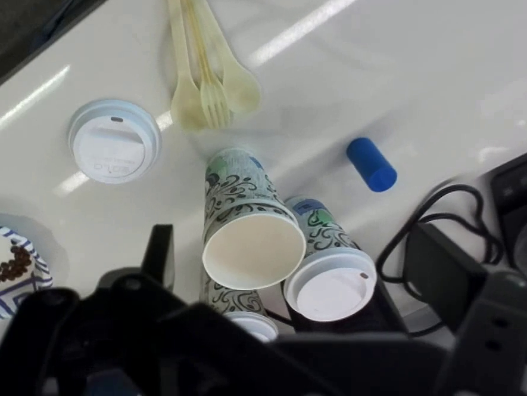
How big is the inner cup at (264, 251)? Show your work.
Real size ≈ 8.3 cm
Opposite edges: (203, 251), (304, 251)
Size in pixels = 304 − 203 = 101 px
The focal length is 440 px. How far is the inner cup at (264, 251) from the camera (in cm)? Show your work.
Distance from the camera = focal length × real size ÷ size in pixels = 440 × 8.3 ÷ 101 = 36.2 cm
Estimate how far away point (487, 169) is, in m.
0.510
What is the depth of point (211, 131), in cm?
44.4
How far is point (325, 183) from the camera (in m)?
0.498
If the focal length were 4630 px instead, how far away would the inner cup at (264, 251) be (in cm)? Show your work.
Distance from the camera = focal length × real size ÷ size in pixels = 4630 × 8.3 ÷ 101 = 380.5 cm
